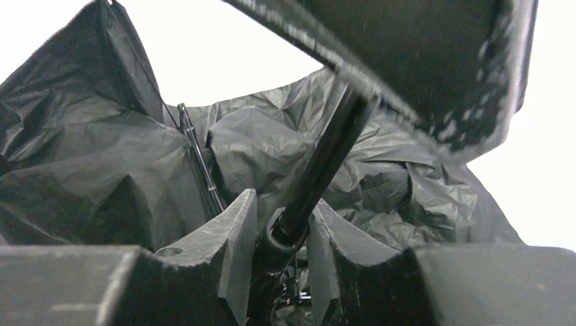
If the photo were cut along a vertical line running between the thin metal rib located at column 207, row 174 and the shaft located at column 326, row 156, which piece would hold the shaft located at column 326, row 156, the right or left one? Right.
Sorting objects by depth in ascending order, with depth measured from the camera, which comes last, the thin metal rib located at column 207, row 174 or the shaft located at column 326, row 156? The thin metal rib.
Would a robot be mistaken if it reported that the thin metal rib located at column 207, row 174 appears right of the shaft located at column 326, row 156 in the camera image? Yes.
